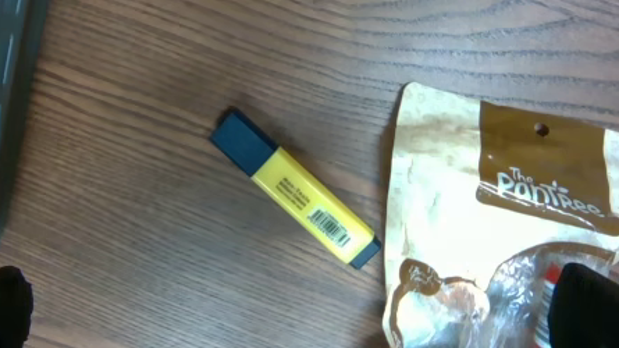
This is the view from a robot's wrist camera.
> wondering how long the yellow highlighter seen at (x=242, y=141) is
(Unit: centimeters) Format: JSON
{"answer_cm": 11.3}
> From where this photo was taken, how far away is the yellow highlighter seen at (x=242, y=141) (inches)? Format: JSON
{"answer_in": 9.9}
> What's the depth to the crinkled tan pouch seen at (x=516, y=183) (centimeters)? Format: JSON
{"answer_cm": 22.7}
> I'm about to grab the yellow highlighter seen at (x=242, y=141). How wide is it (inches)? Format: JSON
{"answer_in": 0.9}
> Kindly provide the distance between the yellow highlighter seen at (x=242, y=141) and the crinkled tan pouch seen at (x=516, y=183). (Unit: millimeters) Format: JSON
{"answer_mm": 144}
